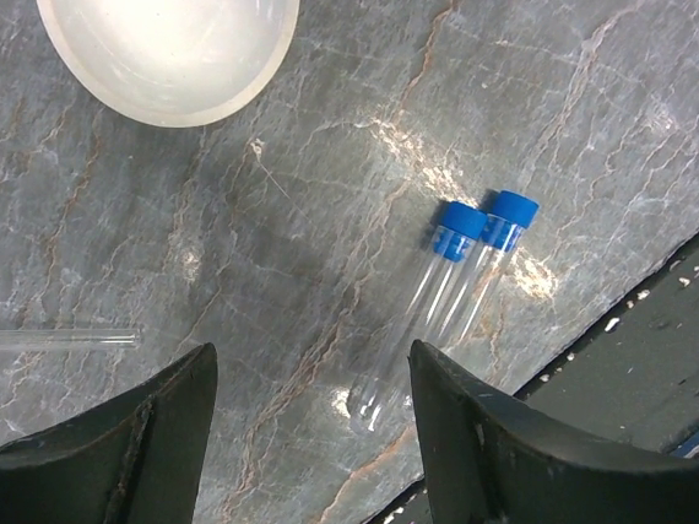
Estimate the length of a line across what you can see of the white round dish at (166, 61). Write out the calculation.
True size ≈ 5.4 cm
Edge pixels: (66, 63), (278, 63)
Apparent size = 278 - 66 = 212 px
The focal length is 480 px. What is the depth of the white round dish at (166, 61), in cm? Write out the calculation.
Distance from the camera = focal length × true size / apparent size = 480 × 5.4 / 212 = 12.2 cm
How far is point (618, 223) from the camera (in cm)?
16.0
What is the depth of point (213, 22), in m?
0.13
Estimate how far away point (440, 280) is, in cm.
16.2
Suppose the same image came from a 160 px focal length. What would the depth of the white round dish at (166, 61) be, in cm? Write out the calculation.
Distance from the camera = focal length × true size / apparent size = 160 × 5.4 / 212 = 4.1 cm
